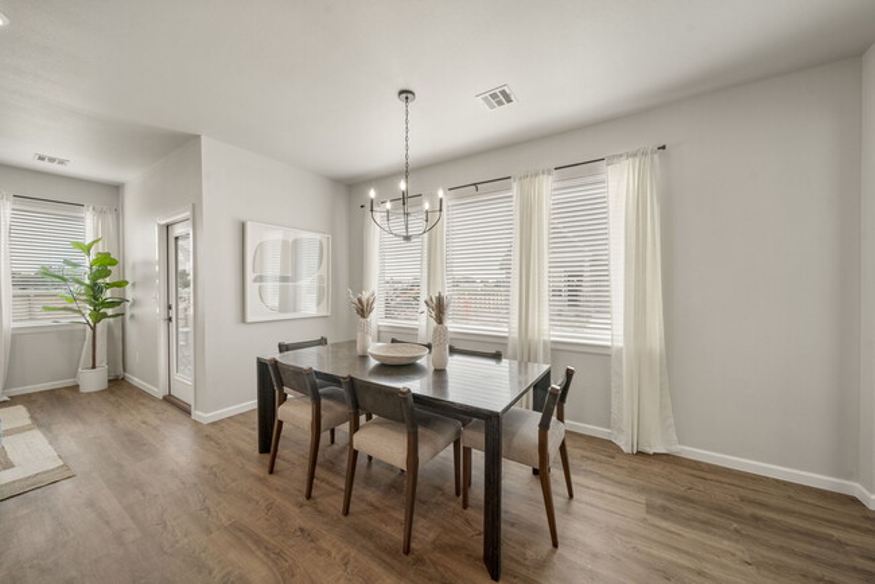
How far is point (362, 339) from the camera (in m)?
2.732
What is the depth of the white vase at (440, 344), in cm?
230.7
